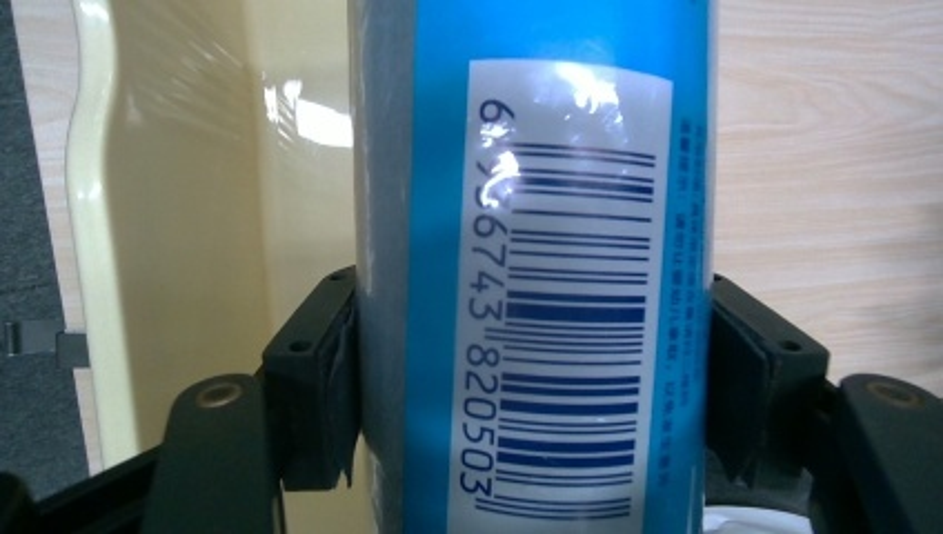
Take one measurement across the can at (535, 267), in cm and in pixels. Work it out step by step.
Physical size ≈ 5.3 cm
Endpoints: (359, 267), (708, 267)
Size in the image = 708 − 359 = 349 px
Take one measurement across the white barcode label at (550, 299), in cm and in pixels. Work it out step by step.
Physical size ≈ 2.7 cm
Endpoints: (460, 294), (657, 305)
Size in the image = √((657 − 460)² + (305 − 294)²) = 197 px
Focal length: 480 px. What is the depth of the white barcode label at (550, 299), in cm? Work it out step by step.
Depth = focal length × physical size / size in the image = 480 × 2.7 / 197 = 6.6 cm
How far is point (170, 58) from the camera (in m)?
0.19
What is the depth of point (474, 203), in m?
0.06
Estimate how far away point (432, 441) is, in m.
0.07
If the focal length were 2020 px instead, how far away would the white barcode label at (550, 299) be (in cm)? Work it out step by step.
Depth = focal length × physical size / size in the image = 2020 × 2.7 / 197 = 27.7 cm
